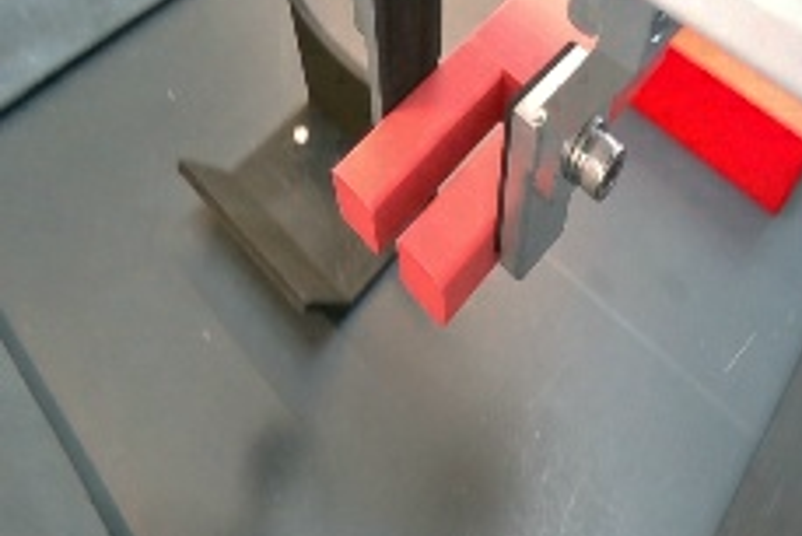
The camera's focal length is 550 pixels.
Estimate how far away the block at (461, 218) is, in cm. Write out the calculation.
True size ~ 1.7 cm
Edge pixels: (435, 196), (491, 243)
Apparent size = sqrt((491 - 435)**2 + (243 - 196)**2) = 73 px
Distance from the camera = focal length * true size / apparent size = 550 * 1.7 / 73 = 12.8 cm
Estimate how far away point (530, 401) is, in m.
0.299
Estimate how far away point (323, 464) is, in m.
0.287
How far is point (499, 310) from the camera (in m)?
0.324
